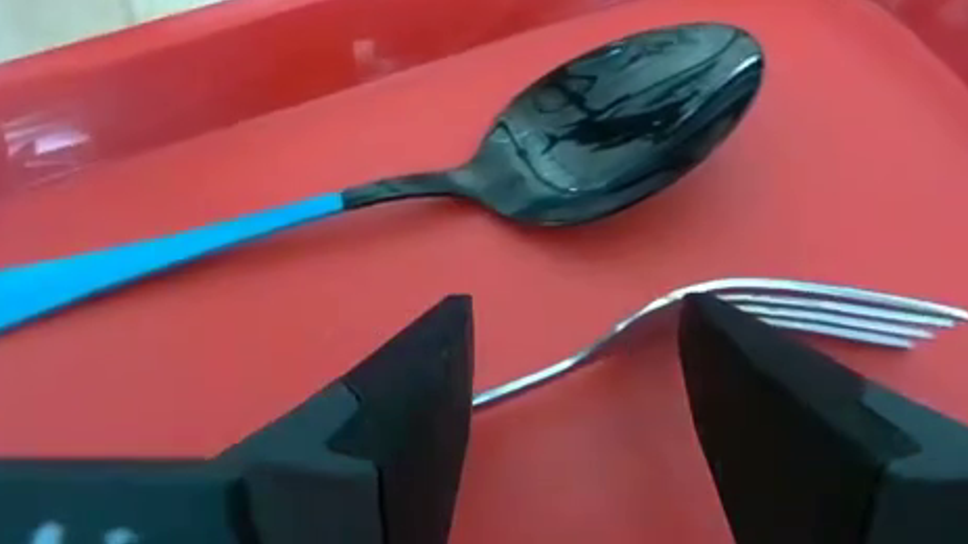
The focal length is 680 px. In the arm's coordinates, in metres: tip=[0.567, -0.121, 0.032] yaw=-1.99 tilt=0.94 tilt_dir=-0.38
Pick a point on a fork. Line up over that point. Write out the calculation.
Fork: pixel (803, 304)
Spot straight below the gripper: (570, 371)
Gap right in the picture ≈ 0.046 m
Gap up in the picture ≈ 0.012 m
Picture right, in the arm's axes = (cos(yaw), sin(yaw)) = (cos(-1.99), sin(-1.99)) = (-0.407, -0.913)
Picture up, in the arm's axes = (-sin(yaw), cos(yaw)) = (0.913, -0.407)
Move = gap right × picture right + gap up × picture up = 0.046 × (-0.407, -0.913) + 0.012 × (0.913, -0.407) = (-0.008, -0.047) m
New position = tip + move = (0.567, -0.121) + (-0.008, -0.047) = (0.559, -0.168) m
Distance to move = √((-0.008)² + (-0.047)²) = 0.048 m
Lined up before moving (within 0.02 m)? 0.048 ≥ 0.02, so no
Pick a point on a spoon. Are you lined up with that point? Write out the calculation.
Spoon: pixel (621, 128)
Spot straight below the gripper: (570, 371)
Gap right in the picture ≈ 0.012 m
Gap up in the picture ≈ 0.046 m
Picture right, in the arm's axes = (cos(yaw), sin(yaw)) = (cos(-1.99), sin(-1.99)) = (-0.407, -0.913)
Picture up, in the arm's axes = (-sin(yaw), cos(yaw)) = (0.913, -0.407)
Move = gap right × picture right + gap up × picture up = 0.012 × (-0.407, -0.913) + 0.046 × (0.913, -0.407) = (0.037, -0.030) m
New position = tip + move = (0.567, -0.121) + (0.037, -0.030) = (0.604, -0.151) m
Distance to move = √(0.037² + (-0.030)²) = 0.048 m
Lined up (within 0.02 m)? 0.048 ≥ 0.02, so no
